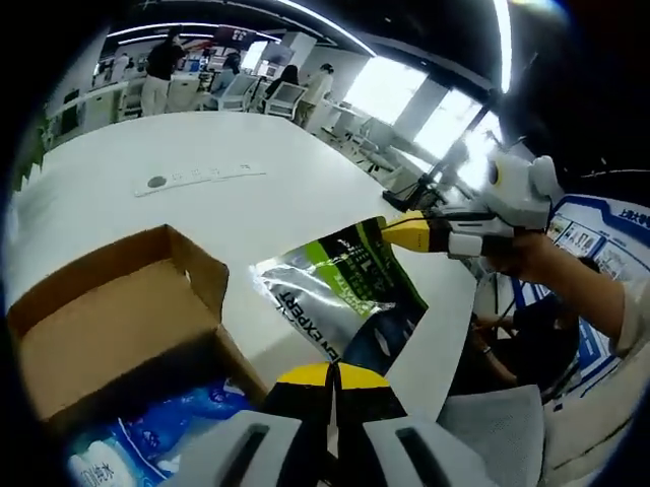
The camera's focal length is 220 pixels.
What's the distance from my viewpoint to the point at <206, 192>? Approx. 31.9 centimetres.
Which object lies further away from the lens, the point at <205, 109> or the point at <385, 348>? The point at <205, 109>.
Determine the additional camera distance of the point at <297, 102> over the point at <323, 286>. Approx. 209.5 centimetres.
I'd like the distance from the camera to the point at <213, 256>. Approx. 25.1 centimetres.
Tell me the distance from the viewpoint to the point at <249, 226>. Approx. 31.4 centimetres.
